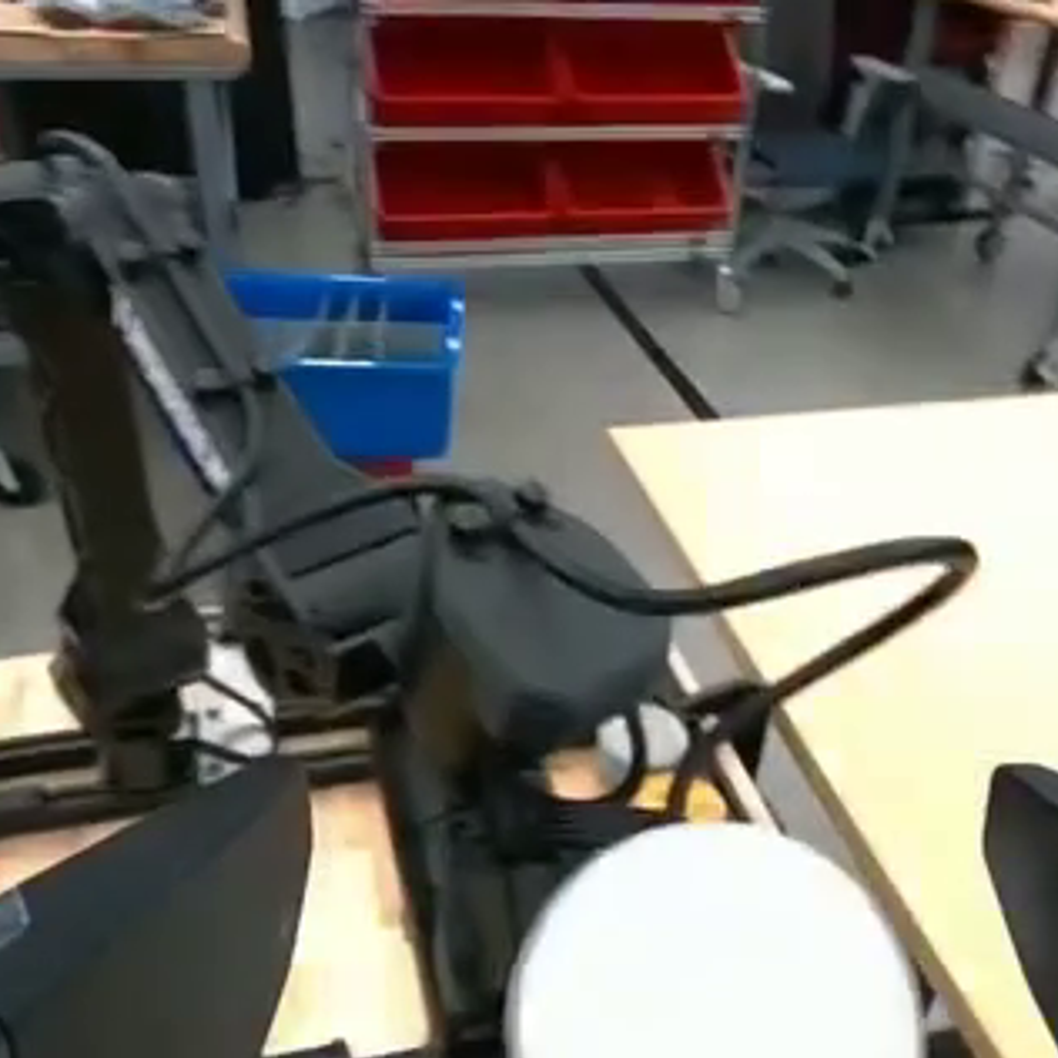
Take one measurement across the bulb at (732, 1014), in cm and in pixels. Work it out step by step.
Actual span: about 6.0 cm
Endpoints: (507, 1014), (922, 1014)
Apparent span = 922 - 507 = 415 px
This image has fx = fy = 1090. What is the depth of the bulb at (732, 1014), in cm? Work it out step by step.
Depth = focal length * actual span / apparent span = 1090 * 6.0 / 415 = 15.8 cm
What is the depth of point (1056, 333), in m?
3.36
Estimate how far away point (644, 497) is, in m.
1.06
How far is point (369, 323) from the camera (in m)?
2.22
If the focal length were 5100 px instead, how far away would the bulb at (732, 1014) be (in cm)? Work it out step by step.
Depth = focal length * actual span / apparent span = 5100 * 6.0 / 415 = 73.7 cm
